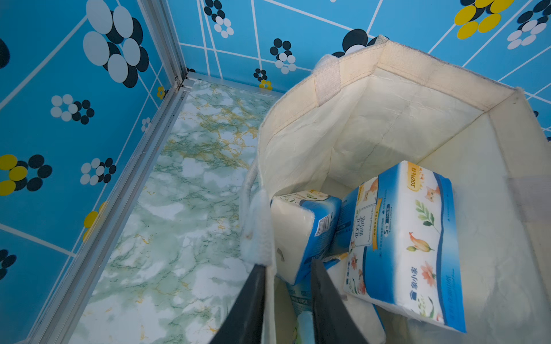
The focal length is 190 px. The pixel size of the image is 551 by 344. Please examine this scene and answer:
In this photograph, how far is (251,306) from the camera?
0.066m

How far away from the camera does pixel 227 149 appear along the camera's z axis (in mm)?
427

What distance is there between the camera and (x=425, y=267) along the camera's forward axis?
0.553 feet

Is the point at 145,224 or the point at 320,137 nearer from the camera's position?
the point at 320,137

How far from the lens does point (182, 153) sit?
0.404 meters

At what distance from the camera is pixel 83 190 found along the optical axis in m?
0.326

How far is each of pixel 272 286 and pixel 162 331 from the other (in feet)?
1.034

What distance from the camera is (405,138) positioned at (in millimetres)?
274

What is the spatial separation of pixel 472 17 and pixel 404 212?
0.450 m

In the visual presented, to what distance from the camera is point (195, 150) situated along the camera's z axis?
16.22 inches

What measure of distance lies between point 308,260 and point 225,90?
1.415ft

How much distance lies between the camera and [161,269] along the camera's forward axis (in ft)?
1.015

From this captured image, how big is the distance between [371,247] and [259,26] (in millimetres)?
462

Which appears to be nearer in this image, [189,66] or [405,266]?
[405,266]

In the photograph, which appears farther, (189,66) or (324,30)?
(189,66)

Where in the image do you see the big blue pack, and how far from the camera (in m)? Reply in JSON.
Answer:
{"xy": [403, 247], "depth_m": 0.174}

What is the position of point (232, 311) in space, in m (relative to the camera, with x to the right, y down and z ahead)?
(-0.018, 0.047, 0.064)

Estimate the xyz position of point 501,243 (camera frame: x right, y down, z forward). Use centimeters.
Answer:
(20.0, 7.2, 17.7)
